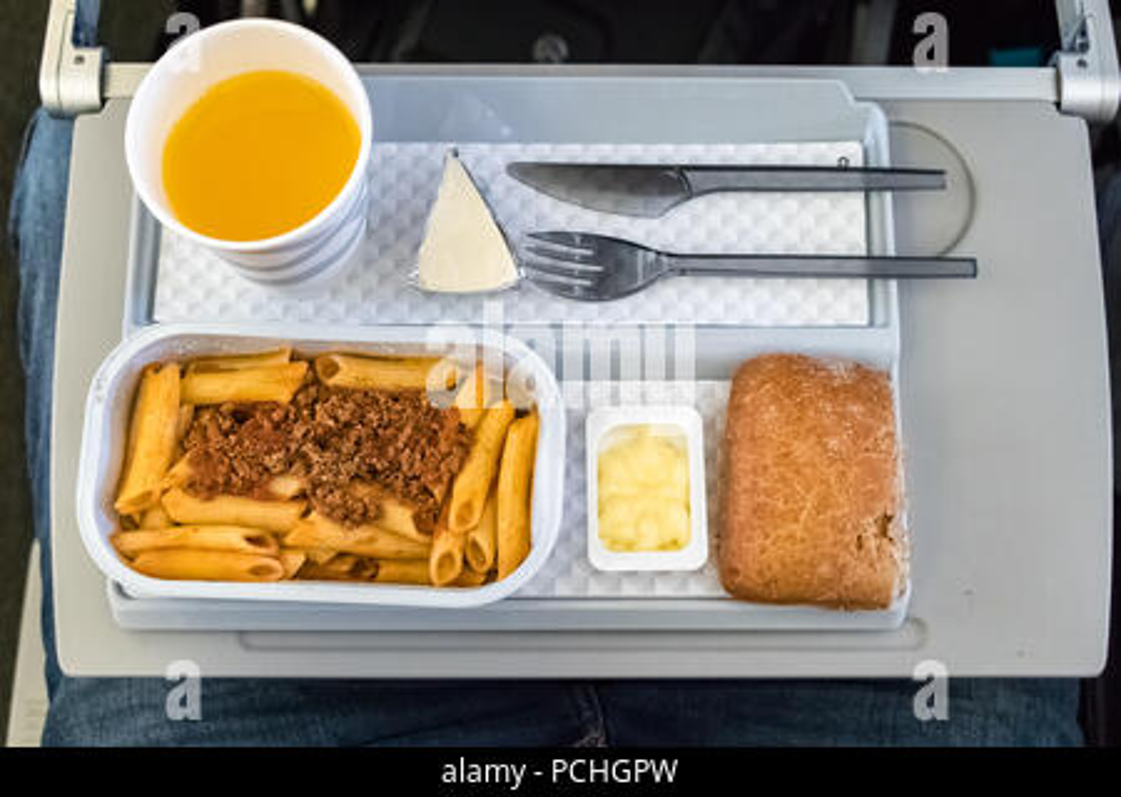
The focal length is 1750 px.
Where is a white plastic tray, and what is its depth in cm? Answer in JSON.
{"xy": [581, 364], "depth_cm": 65.4}
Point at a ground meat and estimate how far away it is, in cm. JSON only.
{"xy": [332, 449], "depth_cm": 63.5}
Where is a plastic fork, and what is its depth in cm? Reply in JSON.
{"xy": [646, 267], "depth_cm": 65.6}
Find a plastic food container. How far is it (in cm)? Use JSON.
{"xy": [307, 344], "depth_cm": 63.6}
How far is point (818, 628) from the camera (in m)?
0.644
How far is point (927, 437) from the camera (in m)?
0.658
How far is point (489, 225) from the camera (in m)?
0.650
